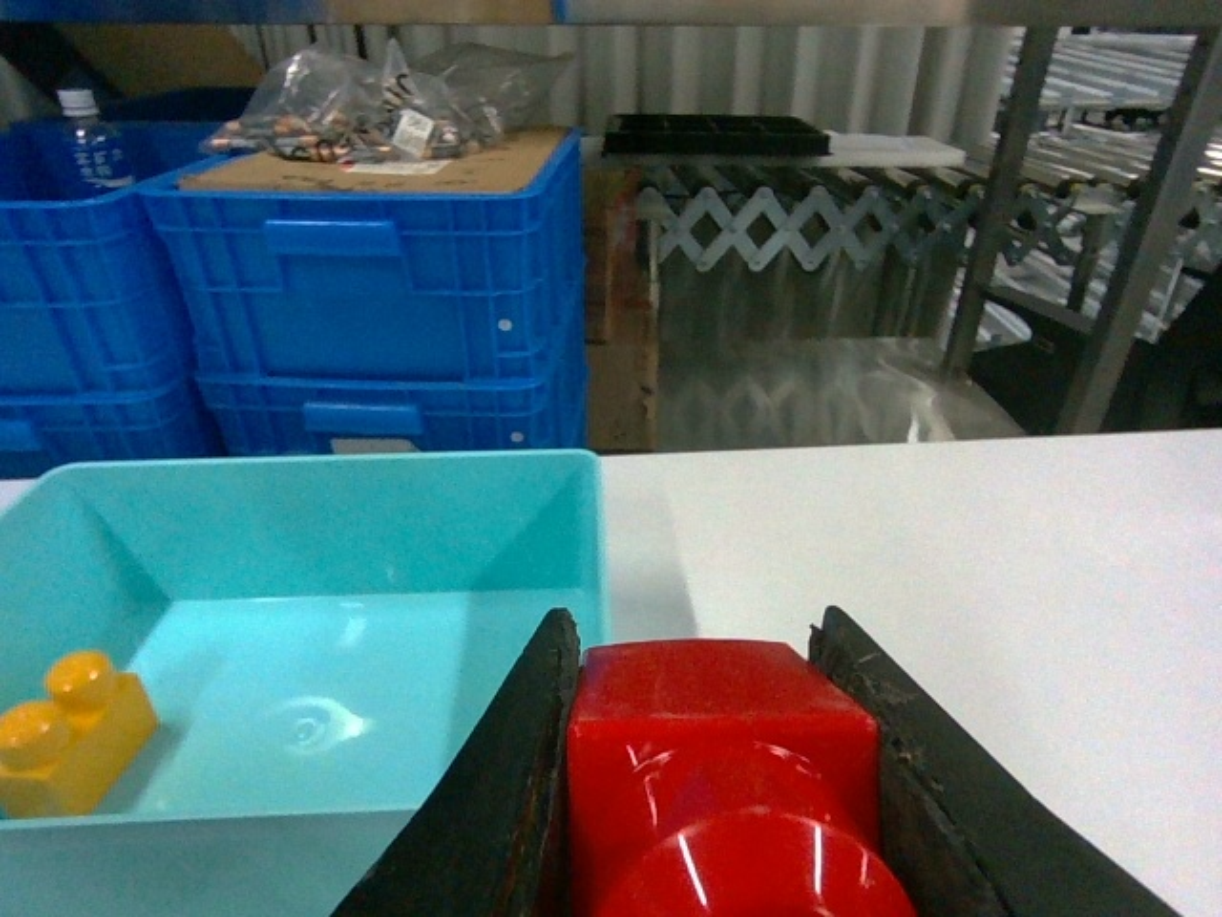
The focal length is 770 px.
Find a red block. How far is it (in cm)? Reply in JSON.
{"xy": [720, 763], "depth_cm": 7.5}
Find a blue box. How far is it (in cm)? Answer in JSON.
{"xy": [308, 572], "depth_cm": 47.9}
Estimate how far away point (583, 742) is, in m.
0.07
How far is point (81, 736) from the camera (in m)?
0.34
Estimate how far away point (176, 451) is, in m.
0.69
